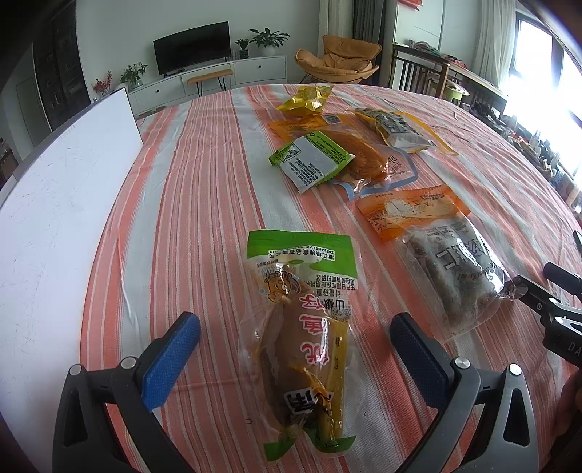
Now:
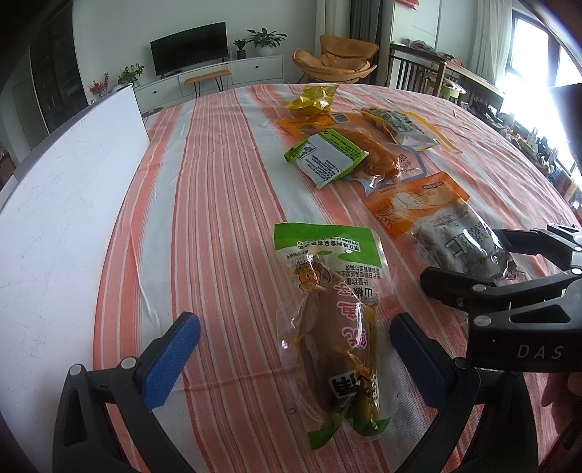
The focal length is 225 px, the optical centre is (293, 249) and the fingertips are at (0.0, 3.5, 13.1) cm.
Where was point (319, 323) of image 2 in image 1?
[281, 335]
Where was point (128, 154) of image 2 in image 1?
[120, 157]
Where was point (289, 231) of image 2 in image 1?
[263, 239]
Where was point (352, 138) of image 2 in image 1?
[340, 140]
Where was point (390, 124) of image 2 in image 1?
[383, 125]
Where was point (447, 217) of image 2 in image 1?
[444, 227]
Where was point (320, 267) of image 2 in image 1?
[290, 277]
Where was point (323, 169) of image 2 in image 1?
[306, 172]
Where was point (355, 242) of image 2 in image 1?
[330, 250]
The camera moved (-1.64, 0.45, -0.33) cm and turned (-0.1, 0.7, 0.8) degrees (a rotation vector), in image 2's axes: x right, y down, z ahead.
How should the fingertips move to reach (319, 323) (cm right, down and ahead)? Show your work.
In image 1: (281, 335)
Lens distortion: small
With the camera's turn undone = (281, 335) rotated by (0.1, -0.7, -0.8) degrees = (279, 335)
Parallax in x = 279 - 319 = -40 px
Pixels from centre = 279 - 293 = -14 px
Depth = (focal length * move right - pixels from centre * move ahead) / parallax = (225 * (-1.64) - (-14) * (-0.33)) / (-40) = (-369 - 4.62) / (-40) = -373.62 / (-40) = 9.3 cm
Right of the camera = (x - centre x) * depth / focal length = (319 - 293) * 9.3 / 225 = 1.1 cm
Down from the camera = (y - centre y) * depth / focal length = (323 - 249) * 9.3 / 225 = 3.1 cm
From the fingertips = (right, down, depth) - fingertips = (1.1, 3.1, 9.3) - (0.0, 3.5, 13.1) = (1.1, -0.4, -3.8) cm
Is that point where the fingertips would close? maybe
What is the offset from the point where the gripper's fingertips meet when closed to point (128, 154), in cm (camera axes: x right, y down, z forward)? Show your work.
In image 1: (120, 157)
Lens distortion: too large to triangulate
Depth by eye: about 19.0 cm
Right of the camera: about -19.2 cm
Down from the camera: about -11.1 cm
From the fingertips = (right, down, depth) - fingertips = (-19.2, -11.1, 19.0) - (0.0, 3.5, 13.1) = (-19.2, -14.6, 5.9) cm
Is that point where the fingertips would close? no
